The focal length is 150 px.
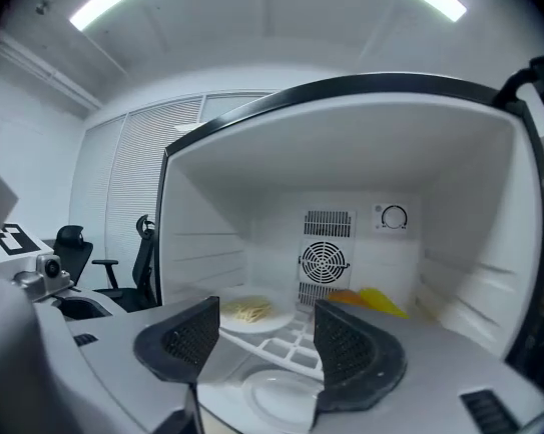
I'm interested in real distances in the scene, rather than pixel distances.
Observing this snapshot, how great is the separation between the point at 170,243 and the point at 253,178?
0.160m

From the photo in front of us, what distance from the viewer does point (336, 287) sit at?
0.256 m

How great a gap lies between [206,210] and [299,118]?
20.5cm

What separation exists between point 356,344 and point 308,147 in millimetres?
155

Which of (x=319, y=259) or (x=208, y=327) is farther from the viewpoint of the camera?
(x=319, y=259)

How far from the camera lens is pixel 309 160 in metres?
0.169

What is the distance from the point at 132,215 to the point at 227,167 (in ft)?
5.390

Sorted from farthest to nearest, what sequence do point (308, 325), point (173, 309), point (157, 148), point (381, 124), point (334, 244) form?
1. point (157, 148)
2. point (334, 244)
3. point (308, 325)
4. point (381, 124)
5. point (173, 309)

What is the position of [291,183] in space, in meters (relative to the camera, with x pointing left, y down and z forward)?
(-0.032, -0.057, 0.254)

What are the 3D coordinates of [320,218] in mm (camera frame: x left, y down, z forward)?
(-93, 2, 287)

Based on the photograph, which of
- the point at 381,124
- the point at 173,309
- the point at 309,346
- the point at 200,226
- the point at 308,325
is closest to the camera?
the point at 173,309

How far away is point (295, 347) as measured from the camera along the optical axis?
5.67 inches

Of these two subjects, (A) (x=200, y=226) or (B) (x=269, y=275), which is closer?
(A) (x=200, y=226)

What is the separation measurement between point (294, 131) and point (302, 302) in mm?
303

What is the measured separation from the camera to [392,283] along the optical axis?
21.1cm

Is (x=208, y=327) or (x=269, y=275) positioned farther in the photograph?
(x=269, y=275)

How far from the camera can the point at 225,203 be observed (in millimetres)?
283

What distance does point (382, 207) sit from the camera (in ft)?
0.771

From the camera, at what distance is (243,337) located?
157 millimetres

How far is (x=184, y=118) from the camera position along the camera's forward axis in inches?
50.35

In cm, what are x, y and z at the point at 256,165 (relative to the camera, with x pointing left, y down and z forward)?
(1.9, -6.7, 19.1)

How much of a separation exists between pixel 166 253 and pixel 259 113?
20.8 centimetres

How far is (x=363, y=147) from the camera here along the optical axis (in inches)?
4.93
